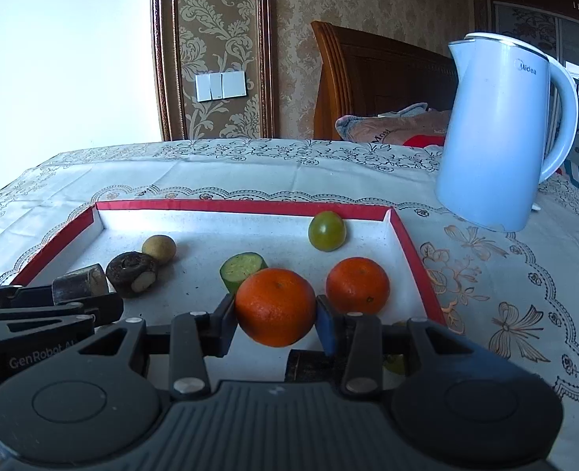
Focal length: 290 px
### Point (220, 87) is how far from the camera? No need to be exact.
87 cm.

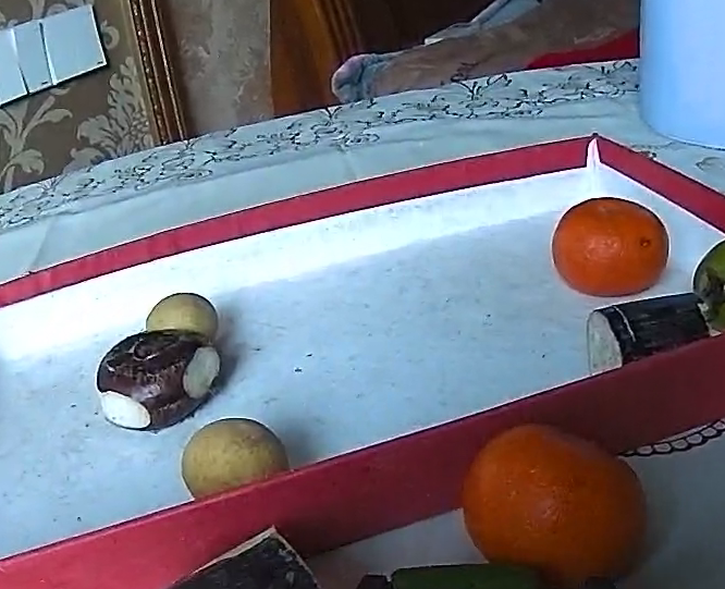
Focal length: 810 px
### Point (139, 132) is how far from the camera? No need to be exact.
112 cm.

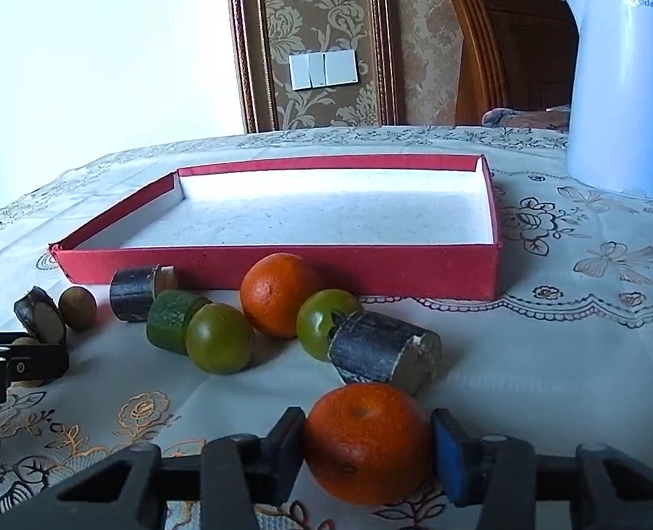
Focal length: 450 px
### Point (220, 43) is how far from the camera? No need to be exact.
100 cm.

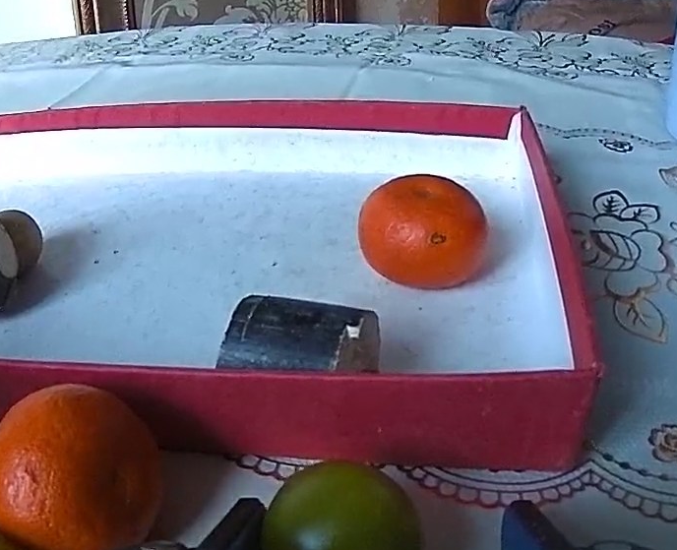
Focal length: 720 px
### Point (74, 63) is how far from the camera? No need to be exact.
59 cm.

